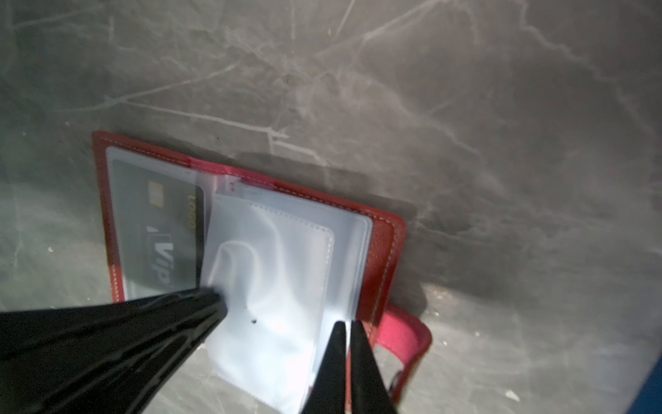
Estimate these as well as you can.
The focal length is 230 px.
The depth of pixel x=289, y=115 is 9.5cm.
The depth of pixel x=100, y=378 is 7.4cm.
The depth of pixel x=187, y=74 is 10.1cm.
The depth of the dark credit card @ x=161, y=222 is 11.4cm.
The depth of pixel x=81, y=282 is 16.0cm.
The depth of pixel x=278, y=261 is 10.0cm.
